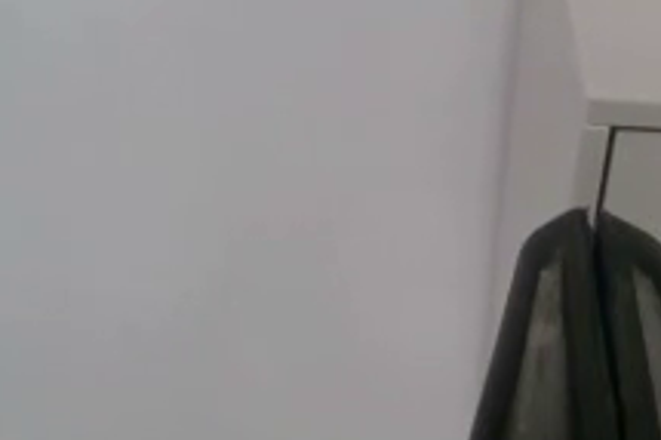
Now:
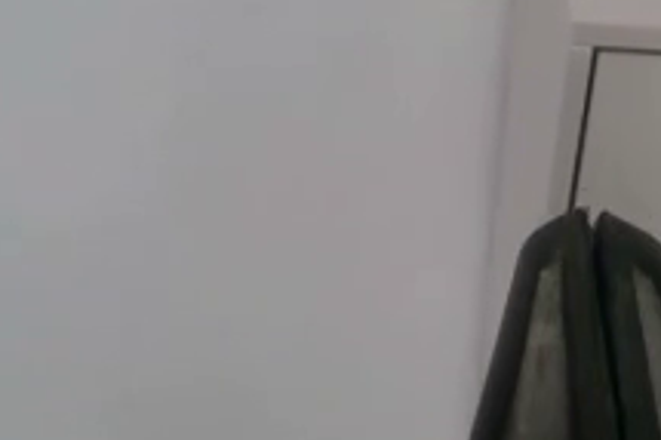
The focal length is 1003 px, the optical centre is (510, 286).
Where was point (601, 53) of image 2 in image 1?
[619, 132]
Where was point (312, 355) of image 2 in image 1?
[304, 405]
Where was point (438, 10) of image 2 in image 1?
[434, 49]
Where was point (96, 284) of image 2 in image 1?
[74, 335]
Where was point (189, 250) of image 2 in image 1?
[171, 300]
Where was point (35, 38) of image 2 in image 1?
[0, 81]
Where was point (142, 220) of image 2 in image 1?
[121, 269]
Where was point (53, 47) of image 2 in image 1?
[20, 91]
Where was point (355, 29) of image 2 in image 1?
[345, 69]
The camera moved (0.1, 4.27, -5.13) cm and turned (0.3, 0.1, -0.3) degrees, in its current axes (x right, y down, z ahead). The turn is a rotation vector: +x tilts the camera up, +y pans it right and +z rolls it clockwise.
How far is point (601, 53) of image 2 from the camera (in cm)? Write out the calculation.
Match in image 1: (619, 132)
Lens distortion: small
Corrected for the turn = (619, 132) rotated by (-0.3, -0.1, 0.3) degrees = (618, 138)
Shift in y = 138 − 53 = 85 px
Pixels from centre = 138 − 286 = -148 px
Depth = (focal length × move down − pixels from centre × move ahead) / shift = (1003 × 4.27 − (-148) × (-5.13)) / 85 = (4282.81 − 759.24) / 85 = 3523.57 / 85 = 41.5 cm
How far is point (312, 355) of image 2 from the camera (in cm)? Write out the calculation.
Match in image 1: (304, 405)
Lens distortion: small
Corrected for the turn = (304, 405) rotated by (-0.3, -0.1, 0.3) degrees = (301, 409)
Shift in y = 409 − 355 = 54 px
Pixels from centre = 409 − 286 = 123 px
Depth = (focal length × move down − pixels from centre × move ahead) / shift = (1003 × 4.27 − 123 × (-5.13)) / 54 = (4282.81 − (-630.99)) / 54 = 4913.8 / 54 = 91.0 cm
